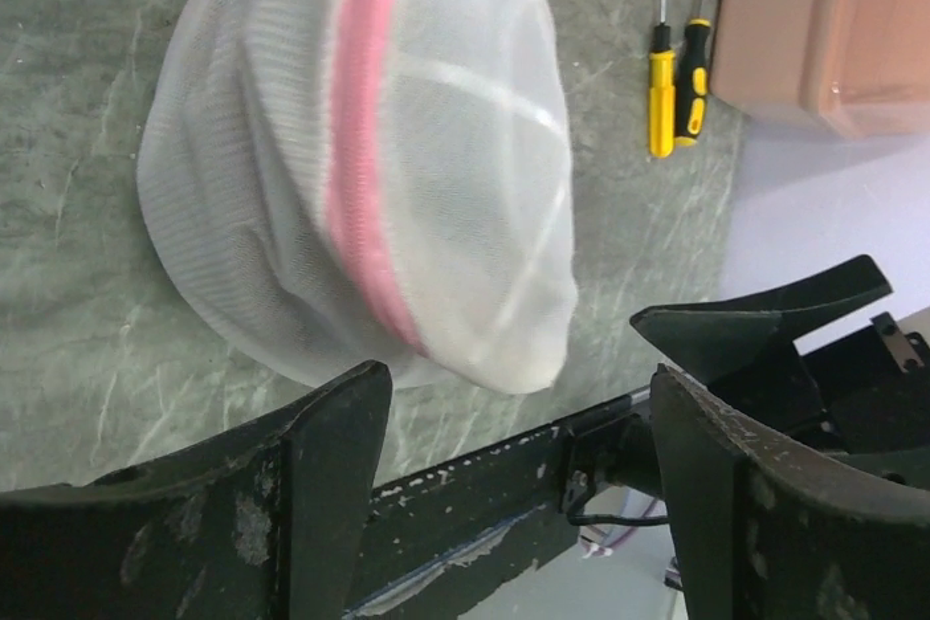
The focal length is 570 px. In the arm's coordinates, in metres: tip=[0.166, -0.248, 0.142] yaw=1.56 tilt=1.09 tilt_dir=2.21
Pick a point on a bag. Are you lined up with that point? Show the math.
Bag: pixel (354, 163)
Going straight down, the gripper lands at: (453, 353)
Offset right in the image ~ -0.022 m
Offset up in the image ~ 0.053 m
Image right, in the arm's axes = (cos(yaw), sin(yaw)) = (cos(1.56), sin(1.56)) = (0.011, 1.000)
Image up, in the arm's axes = (-sin(yaw), cos(yaw)) = (-1.000, 0.011)
Move = offset right * image right + offset up * image up = -0.022 * (0.011, 1.000) + 0.053 * (-1.000, 0.011) = (-0.053, -0.021) m
Goal = tip + move = (0.166, -0.248) + (-0.053, -0.021) = (0.113, -0.269) m
Distance to move = sqrt((-0.053)**2 + (-0.021)**2) = 0.057 m
Lined up (within 0.02 m)? 0.057 >= 0.02, so no
